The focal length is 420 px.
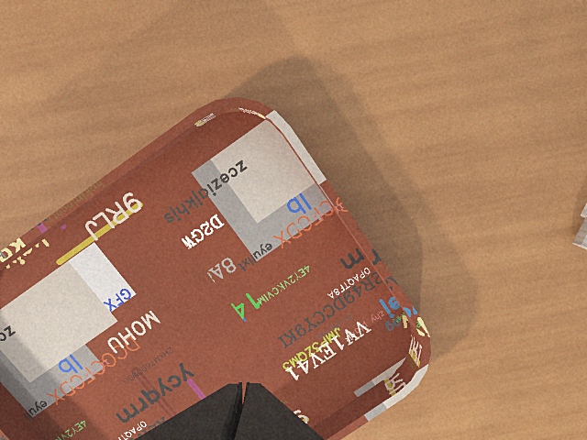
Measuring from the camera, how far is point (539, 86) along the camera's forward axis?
0.716 feet

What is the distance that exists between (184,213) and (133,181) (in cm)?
3.0

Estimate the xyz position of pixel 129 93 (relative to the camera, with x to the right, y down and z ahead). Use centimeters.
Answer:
(-8.2, -6.3, 20.8)

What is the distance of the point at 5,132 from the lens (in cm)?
20.8

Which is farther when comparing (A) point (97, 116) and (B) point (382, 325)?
(B) point (382, 325)

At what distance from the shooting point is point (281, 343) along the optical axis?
230mm

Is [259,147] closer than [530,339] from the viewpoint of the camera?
Yes

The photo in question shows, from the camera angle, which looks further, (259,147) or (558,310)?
(558,310)

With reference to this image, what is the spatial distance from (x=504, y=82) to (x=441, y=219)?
0.078m

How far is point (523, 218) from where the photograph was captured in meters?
0.229

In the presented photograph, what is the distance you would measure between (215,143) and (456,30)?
134 mm

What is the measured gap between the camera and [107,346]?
8.85 inches

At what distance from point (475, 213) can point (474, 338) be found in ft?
0.238

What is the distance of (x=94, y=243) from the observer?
21.6 cm

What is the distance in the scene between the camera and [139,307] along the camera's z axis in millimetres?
222

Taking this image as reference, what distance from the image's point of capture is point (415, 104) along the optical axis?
0.216 metres

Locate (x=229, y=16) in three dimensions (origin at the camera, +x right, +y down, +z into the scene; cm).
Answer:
(-3.1, -10.0, 20.5)
